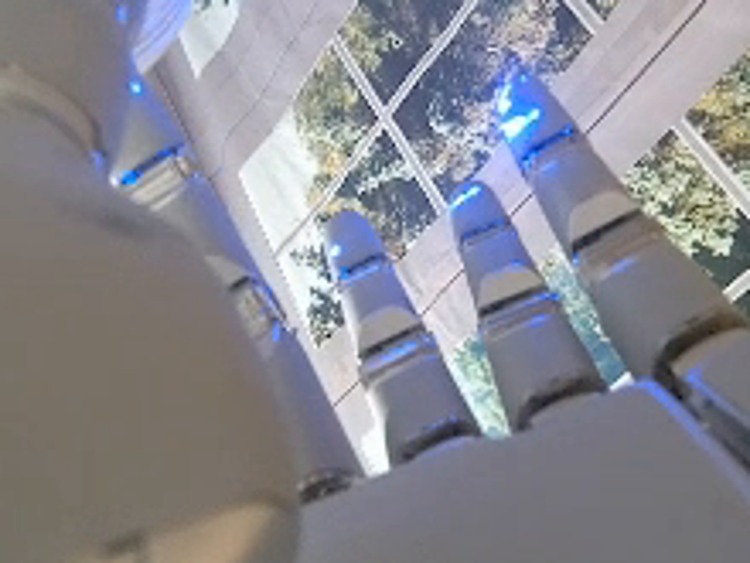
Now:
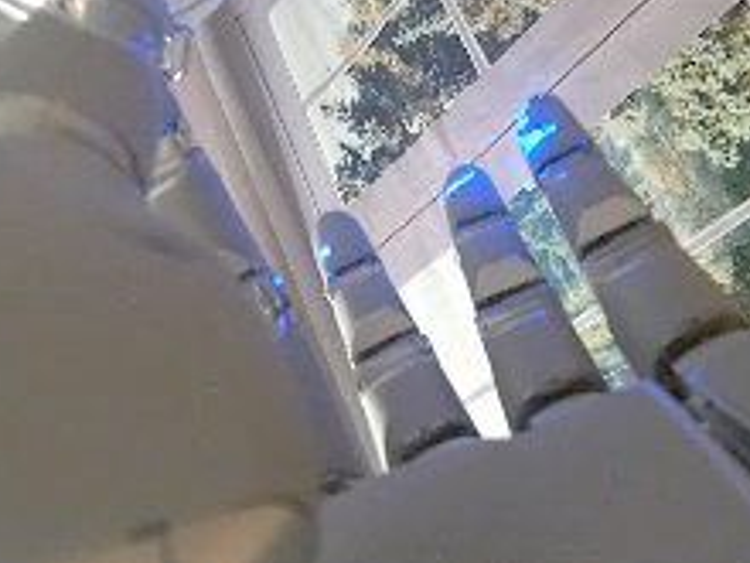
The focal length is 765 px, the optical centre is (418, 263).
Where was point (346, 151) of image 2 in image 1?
[316, 295]
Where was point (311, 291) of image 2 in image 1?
hidden
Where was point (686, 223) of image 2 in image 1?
hidden
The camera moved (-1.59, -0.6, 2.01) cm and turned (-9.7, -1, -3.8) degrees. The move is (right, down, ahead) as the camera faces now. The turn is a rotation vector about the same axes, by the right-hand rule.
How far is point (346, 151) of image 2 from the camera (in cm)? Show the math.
Same point in image 1: (316, 295)
Lens distortion: small, but non-square pixels can throw off triangulation
Estimated depth ≈ 75.9 cm
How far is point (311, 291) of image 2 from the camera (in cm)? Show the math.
Same point in image 1: hidden, so can't triangulate
Estimated depth ≈ 78.6 cm
